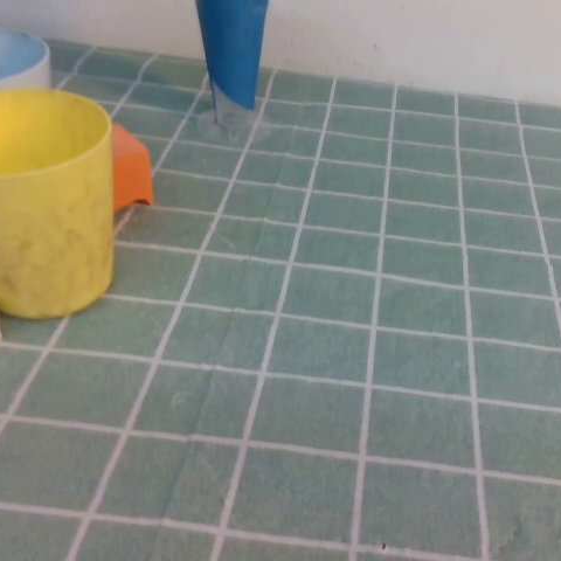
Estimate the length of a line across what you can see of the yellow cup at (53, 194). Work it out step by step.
Real size ≈ 10.7 cm
Endpoints: (53, 91), (53, 317)
Size in the image = 317 − 91 = 226 px
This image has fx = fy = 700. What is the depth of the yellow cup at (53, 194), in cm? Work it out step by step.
Depth = focal length × real size / size in the image = 700 × 10.7 / 226 = 33.1 cm
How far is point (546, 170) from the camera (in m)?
0.494
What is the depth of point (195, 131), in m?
0.483
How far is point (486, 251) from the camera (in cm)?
41.7
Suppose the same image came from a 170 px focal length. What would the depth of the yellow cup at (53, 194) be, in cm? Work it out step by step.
Depth = focal length × real size / size in the image = 170 × 10.7 / 226 = 8.0 cm
